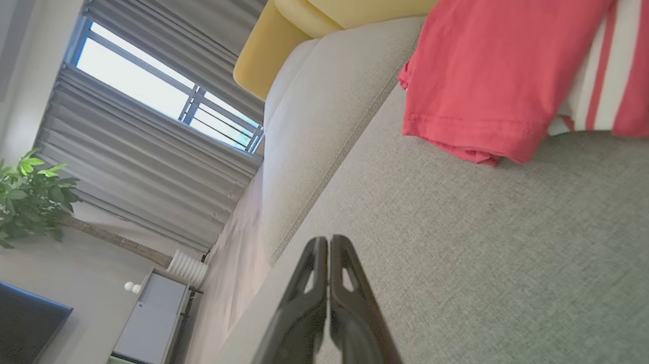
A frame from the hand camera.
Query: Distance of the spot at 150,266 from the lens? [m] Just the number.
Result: 3.53
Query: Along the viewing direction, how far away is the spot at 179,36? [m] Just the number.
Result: 3.45
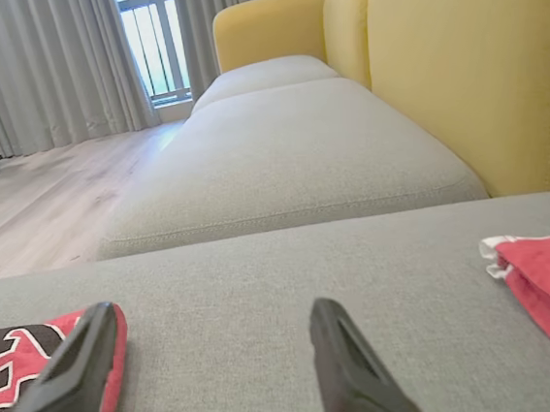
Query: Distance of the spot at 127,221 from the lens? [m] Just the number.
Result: 0.68
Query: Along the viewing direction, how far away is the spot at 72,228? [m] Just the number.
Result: 1.81
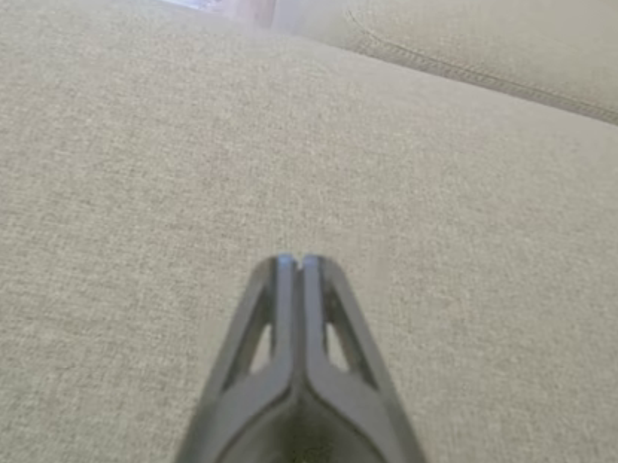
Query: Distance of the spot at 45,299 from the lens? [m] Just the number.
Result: 0.21
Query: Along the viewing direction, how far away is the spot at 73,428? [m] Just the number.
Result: 0.18
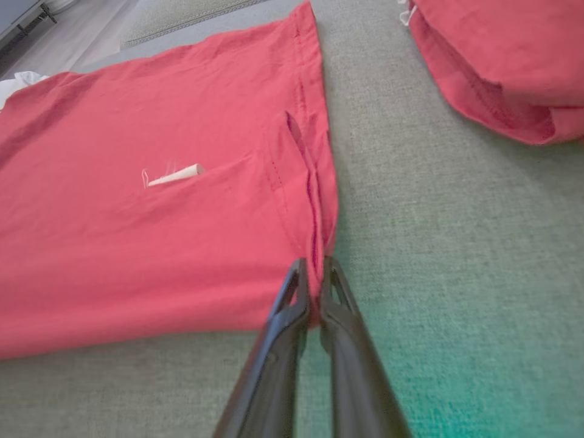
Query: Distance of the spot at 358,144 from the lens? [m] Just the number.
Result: 0.15
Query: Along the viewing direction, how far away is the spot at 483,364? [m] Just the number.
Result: 0.09
